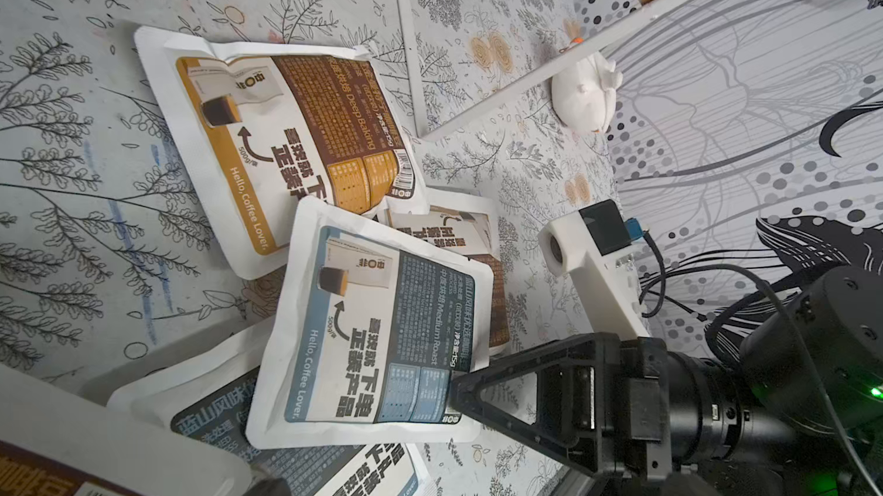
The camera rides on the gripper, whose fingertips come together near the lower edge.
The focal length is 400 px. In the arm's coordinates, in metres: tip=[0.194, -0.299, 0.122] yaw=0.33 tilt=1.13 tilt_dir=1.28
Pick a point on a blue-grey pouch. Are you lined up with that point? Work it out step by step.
Blue-grey pouch: at (371, 335)
Going straight down, the gripper lands at: (257, 466)
Error right in the picture ≈ 0.031 m
Error up in the picture ≈ 0.052 m
Picture right, in the arm's axes = (cos(yaw), sin(yaw)) = (cos(0.33), sin(0.33)) = (0.946, 0.324)
Picture up, in the arm's axes = (-sin(yaw), cos(yaw)) = (-0.324, 0.946)
Move = error right × picture right + error up × picture up = 0.031 × (0.946, 0.324) + 0.052 × (-0.324, 0.946) = (0.012, 0.059) m
Goal = tip + move = (0.194, -0.299) + (0.012, 0.059) = (0.206, -0.240) m
Length of the move = √(0.012² + 0.059²) = 0.060 m
Lined up (within 0.02 m)? 0.060 ≥ 0.02, so no
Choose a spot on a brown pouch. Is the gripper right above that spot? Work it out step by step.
Brown pouch: at (292, 139)
Going straight down, the gripper lands at: (257, 466)
Error right in the picture ≈ -0.020 m (as if seen from straight overhead; perspective puts the point's pixel right of the landing spot)
Error up in the picture ≈ 0.127 m
Picture right, in the arm's axes = (cos(yaw), sin(yaw)) = (cos(0.33), sin(0.33)) = (0.946, 0.324)
Picture up, in the arm's axes = (-sin(yaw), cos(yaw)) = (-0.324, 0.946)
Move = error right × picture right + error up × picture up = -0.020 × (0.946, 0.324) + 0.127 × (-0.324, 0.946) = (-0.060, 0.114) m
Goal = tip + move = (0.194, -0.299) + (-0.060, 0.114) = (0.134, -0.185) m
Length of the move = √((-0.060)² + 0.114²) = 0.129 m
Lined up (within 0.02 m)? 0.129 ≥ 0.02, so no
